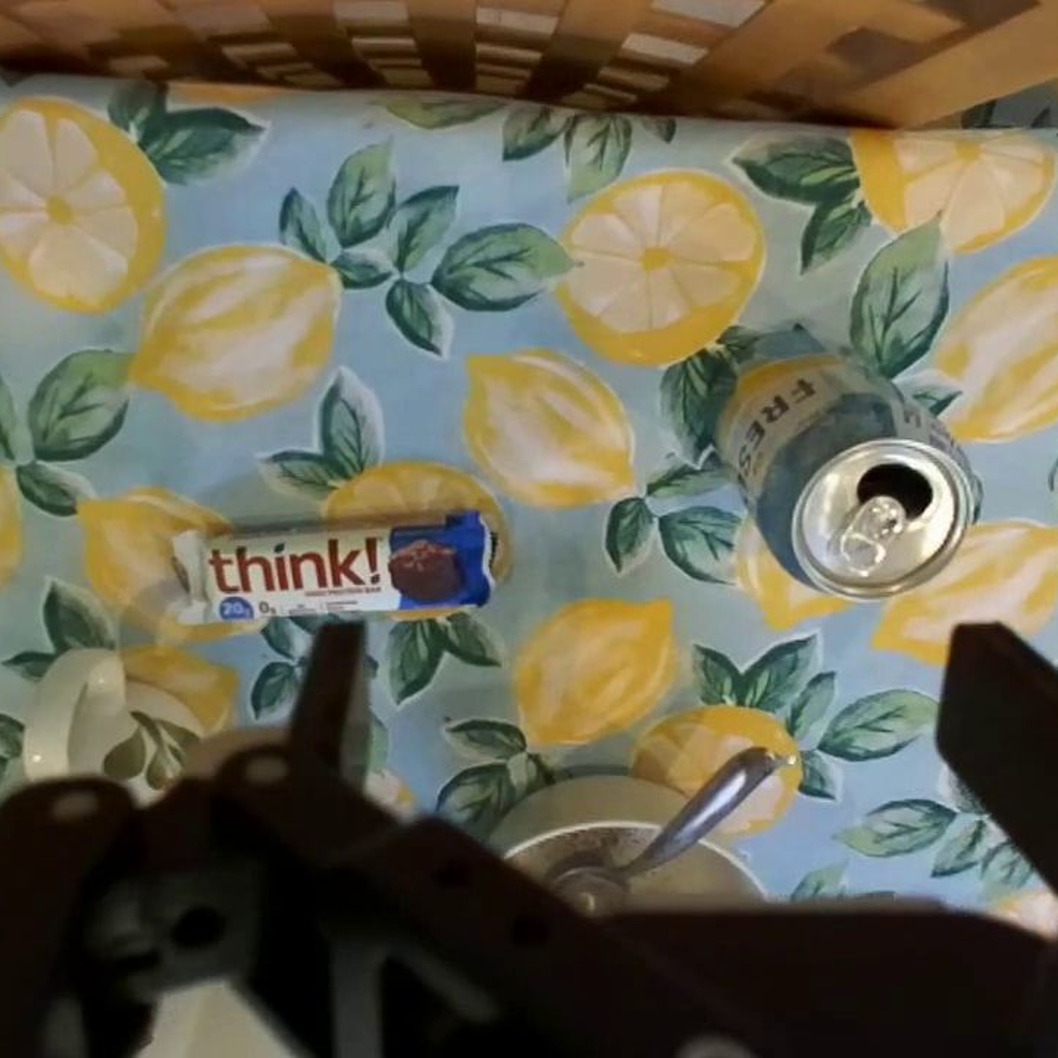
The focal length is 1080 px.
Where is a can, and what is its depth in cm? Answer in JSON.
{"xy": [825, 447], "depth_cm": 32.2}
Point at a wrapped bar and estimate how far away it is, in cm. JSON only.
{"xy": [335, 569], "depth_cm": 45.2}
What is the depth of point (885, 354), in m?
0.43
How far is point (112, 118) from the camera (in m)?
0.41
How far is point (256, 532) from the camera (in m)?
0.47
